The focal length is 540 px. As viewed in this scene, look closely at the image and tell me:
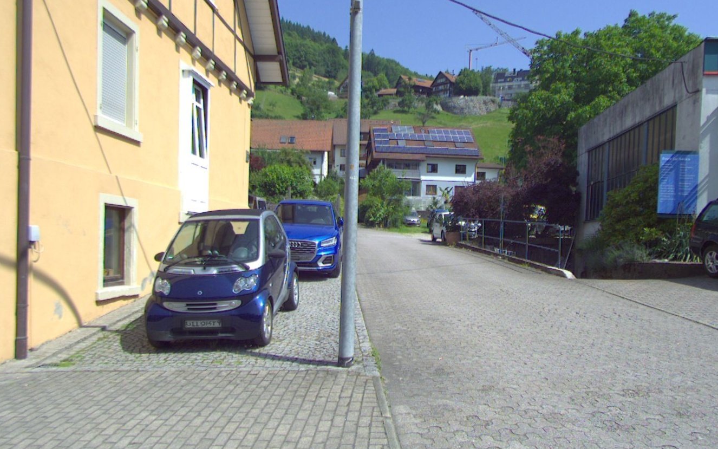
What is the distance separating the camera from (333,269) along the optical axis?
10992 millimetres

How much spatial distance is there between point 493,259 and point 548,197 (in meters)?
8.54

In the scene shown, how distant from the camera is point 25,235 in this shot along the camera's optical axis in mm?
6073

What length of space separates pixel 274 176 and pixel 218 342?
1013 inches

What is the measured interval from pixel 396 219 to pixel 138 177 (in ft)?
117

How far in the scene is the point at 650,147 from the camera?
54.6ft

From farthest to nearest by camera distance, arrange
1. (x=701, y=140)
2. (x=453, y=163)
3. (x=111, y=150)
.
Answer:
1. (x=453, y=163)
2. (x=701, y=140)
3. (x=111, y=150)

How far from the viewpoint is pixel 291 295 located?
7.95m

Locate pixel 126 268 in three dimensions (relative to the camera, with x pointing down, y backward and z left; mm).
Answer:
(697, -8653, 3767)

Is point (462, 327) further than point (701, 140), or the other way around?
point (701, 140)

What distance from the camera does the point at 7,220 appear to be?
593 cm

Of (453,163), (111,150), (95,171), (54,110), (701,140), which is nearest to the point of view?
(54,110)

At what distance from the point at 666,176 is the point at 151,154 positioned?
38.8 feet

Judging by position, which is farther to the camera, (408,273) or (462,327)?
(408,273)

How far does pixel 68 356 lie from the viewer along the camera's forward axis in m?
6.30

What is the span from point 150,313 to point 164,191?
401cm

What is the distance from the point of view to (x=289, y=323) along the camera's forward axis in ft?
23.9

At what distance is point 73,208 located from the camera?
23.3 ft

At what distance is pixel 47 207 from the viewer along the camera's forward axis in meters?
6.60

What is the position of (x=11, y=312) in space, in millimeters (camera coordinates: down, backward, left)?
(955, -5934, 3903)

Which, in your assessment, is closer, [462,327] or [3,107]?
[3,107]

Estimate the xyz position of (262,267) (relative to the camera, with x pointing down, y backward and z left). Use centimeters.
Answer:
(51, -646, 117)

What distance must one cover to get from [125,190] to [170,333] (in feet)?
10.5
